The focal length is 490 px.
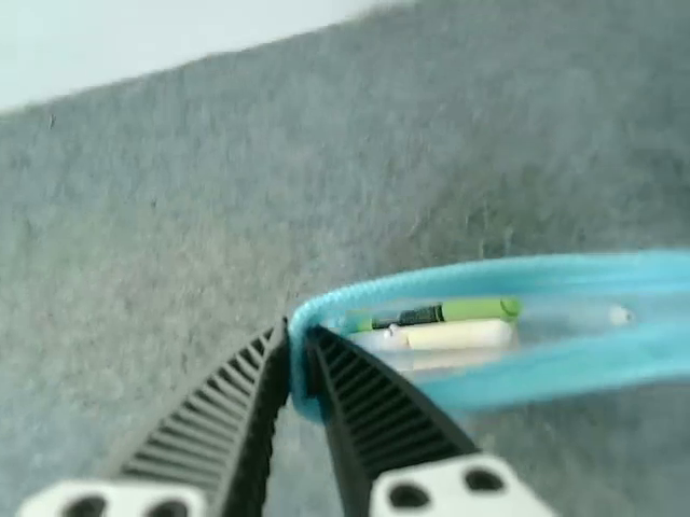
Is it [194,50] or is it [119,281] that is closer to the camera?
[119,281]

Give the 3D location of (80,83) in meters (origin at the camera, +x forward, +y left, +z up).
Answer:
(0.431, 0.233, 0.157)

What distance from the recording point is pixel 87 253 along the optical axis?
377 mm

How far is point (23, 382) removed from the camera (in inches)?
13.76

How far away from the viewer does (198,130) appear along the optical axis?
402mm

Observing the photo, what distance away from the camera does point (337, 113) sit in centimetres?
39.1

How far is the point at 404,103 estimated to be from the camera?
1.266 ft

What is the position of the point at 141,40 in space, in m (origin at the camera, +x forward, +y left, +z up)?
(0.407, 0.169, 0.184)

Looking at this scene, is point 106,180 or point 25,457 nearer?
point 25,457

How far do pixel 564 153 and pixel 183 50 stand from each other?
1.059 ft

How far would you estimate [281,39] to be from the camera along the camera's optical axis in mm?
425

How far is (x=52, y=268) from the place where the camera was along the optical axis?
377 millimetres

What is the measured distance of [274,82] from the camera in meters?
0.410

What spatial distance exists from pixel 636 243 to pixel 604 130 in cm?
9.0

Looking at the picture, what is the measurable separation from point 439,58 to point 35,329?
376mm

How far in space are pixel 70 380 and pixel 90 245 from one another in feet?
0.337

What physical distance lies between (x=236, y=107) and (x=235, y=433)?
0.362 meters

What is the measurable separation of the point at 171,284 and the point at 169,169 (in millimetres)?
99

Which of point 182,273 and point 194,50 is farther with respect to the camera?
point 194,50

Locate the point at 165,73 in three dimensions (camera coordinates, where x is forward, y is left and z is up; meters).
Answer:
(0.428, 0.157, 0.164)

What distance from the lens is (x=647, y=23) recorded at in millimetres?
382
